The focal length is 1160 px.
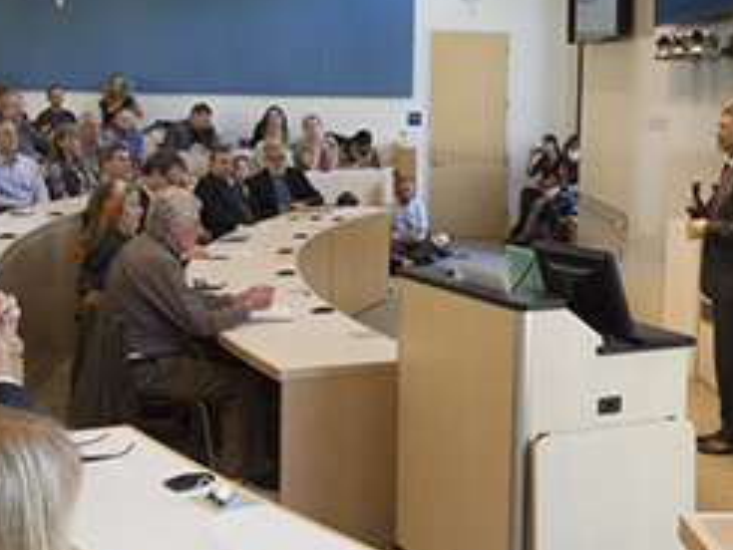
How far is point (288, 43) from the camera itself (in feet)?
43.8

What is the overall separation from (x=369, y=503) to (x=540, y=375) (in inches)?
42.8

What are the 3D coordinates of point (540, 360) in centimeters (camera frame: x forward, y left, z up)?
(329, -49, -24)

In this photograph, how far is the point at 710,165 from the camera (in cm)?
652

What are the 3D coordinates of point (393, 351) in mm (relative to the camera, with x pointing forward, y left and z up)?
(4208, -102, -268)

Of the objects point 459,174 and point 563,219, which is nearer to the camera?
point 563,219

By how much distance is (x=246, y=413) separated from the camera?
14.3 ft

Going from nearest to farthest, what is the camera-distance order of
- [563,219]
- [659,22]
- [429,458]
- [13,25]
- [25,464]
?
[25,464], [429,458], [659,22], [563,219], [13,25]

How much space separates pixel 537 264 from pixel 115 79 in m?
10.1

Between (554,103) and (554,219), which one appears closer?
(554,219)

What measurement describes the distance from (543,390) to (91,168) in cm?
777

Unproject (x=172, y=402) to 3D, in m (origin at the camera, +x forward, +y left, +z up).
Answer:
(4.41, 0.71, -0.46)

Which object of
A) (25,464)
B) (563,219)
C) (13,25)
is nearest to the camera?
(25,464)

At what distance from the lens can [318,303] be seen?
5132 mm

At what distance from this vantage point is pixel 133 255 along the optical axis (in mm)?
4477

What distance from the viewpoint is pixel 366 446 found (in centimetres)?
409

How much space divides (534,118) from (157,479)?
11.2 metres

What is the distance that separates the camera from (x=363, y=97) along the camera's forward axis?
44.1ft

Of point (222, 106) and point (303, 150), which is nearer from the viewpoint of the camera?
point (303, 150)

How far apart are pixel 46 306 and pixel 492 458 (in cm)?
443

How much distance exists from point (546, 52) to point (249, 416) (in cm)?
988

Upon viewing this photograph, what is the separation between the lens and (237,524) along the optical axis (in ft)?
8.53

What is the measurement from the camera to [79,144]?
1014 centimetres
